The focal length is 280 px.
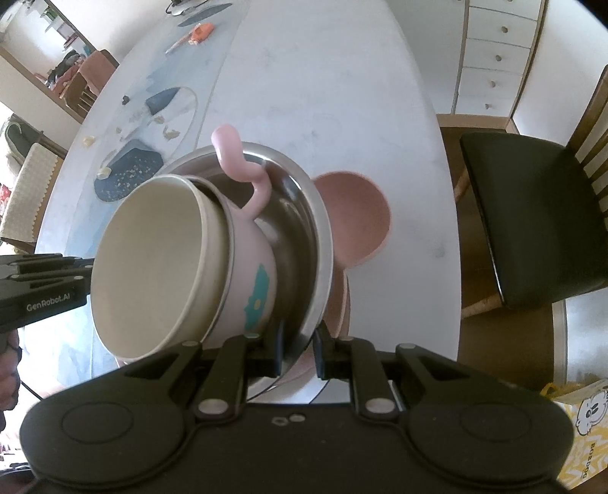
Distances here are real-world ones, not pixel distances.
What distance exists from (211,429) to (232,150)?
0.13 metres

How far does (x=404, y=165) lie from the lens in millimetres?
255

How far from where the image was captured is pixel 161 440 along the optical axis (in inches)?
1.64

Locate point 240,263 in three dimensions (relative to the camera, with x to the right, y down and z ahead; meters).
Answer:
(-0.026, 0.002, 0.125)

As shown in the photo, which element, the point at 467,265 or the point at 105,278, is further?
the point at 467,265

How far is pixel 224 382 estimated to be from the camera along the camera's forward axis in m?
0.07

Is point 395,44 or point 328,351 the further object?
point 395,44

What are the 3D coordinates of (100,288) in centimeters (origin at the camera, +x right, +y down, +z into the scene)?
(-12.7, 1.9, 14.9)

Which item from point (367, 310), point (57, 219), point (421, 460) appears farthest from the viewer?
point (57, 219)

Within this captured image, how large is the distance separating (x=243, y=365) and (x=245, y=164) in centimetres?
11.1

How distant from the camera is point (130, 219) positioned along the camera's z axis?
155 millimetres

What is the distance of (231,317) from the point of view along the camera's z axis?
4.78 inches

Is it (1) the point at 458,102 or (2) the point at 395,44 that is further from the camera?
(1) the point at 458,102

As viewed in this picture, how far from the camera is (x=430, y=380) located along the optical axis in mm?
63

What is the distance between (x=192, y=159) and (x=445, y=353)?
24.3 centimetres

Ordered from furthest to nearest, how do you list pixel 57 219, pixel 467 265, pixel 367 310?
pixel 467 265 → pixel 57 219 → pixel 367 310

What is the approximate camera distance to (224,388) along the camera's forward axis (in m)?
0.06

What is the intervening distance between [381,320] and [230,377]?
177 mm

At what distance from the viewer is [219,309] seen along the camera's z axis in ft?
0.38

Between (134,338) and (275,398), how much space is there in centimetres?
10.1

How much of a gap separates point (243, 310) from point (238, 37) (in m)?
0.56

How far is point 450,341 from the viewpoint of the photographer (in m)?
0.20

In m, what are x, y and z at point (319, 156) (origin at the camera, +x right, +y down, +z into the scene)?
(0.021, -0.108, 0.284)
